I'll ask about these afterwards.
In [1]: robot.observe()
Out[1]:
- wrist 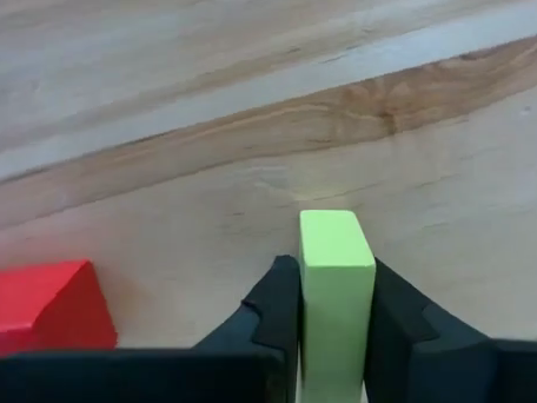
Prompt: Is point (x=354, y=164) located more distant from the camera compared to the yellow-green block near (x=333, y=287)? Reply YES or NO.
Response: YES.

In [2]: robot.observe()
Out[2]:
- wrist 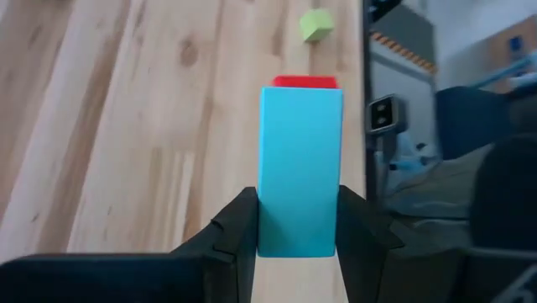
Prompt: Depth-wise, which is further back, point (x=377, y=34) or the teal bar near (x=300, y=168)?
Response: Point (x=377, y=34) is further away.

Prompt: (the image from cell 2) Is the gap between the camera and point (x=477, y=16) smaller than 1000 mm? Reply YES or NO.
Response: NO.

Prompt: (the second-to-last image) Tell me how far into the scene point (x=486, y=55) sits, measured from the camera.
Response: Somewhere near 90 mm.

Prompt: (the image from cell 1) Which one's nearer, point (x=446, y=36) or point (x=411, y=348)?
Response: Point (x=411, y=348) is the nearer one.

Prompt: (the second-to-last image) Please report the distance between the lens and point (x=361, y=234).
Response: Somewhere near 88 mm.

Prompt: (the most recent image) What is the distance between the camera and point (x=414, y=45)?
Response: About 2147 mm from the camera.

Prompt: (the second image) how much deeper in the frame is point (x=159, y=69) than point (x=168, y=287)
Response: Close to 244 mm.

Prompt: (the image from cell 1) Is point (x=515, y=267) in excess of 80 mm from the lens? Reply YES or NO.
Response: YES.

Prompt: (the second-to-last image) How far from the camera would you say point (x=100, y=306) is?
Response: Its depth is about 107 mm.

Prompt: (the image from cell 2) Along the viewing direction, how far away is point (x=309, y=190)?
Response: That's 99 mm.

